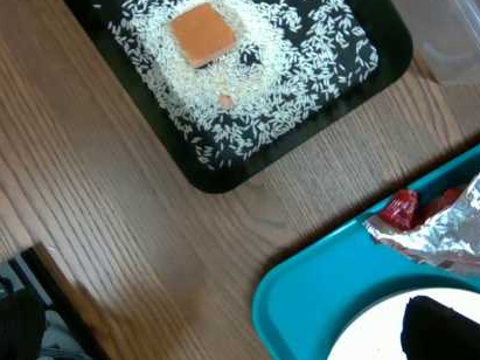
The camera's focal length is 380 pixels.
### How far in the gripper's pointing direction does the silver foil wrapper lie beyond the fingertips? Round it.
Roughly 0.17 metres.

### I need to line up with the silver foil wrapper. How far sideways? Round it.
Right by 0.19 metres.

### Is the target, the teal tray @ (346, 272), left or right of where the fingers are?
Right.

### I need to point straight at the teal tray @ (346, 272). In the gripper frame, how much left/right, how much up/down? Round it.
Right by 0.11 metres / down by 0.15 metres.

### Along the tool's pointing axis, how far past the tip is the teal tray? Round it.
Roughly 0.19 metres.

